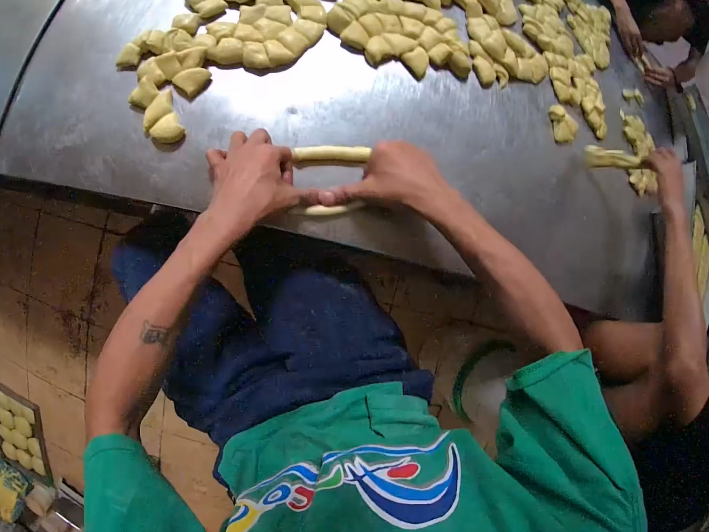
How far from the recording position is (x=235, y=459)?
372mm

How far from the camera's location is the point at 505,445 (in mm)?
243

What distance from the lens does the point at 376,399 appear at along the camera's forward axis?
395mm

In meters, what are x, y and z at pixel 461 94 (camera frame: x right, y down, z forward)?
(0.167, -0.253, 0.424)

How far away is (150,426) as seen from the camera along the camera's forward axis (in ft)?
3.67

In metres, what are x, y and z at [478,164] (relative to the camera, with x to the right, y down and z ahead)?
(0.179, -0.143, 0.428)

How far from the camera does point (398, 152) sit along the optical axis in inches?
13.59

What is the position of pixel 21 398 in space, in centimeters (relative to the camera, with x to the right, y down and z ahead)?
(-156.4, 65.9, 84.8)

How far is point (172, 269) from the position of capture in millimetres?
259

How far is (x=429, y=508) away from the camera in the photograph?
205mm

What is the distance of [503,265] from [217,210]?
28.4cm

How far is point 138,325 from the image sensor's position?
237mm

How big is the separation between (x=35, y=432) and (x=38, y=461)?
0.23m

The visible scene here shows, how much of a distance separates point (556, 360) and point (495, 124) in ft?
1.15

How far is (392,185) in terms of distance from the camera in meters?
0.33
